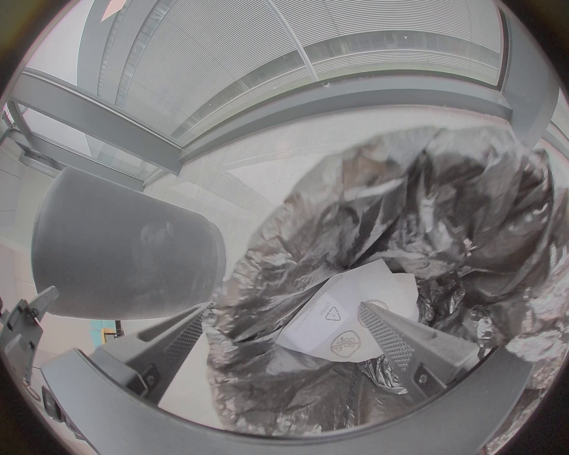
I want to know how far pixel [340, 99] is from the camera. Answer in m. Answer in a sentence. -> The depth of pixel [340, 99] is 0.297 meters.
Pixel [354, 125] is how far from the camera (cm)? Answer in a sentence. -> Measured from the camera, pixel [354, 125] is 29.8 centimeters away.
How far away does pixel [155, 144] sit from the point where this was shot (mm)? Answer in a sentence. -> The distance from the camera to pixel [155, 144] is 618 millimeters.
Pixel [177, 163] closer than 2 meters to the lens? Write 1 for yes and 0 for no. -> 1
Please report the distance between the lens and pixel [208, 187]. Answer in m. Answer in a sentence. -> The z-distance from the camera to pixel [208, 187] is 0.539 meters.
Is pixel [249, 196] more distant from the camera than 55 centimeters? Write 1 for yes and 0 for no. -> 0
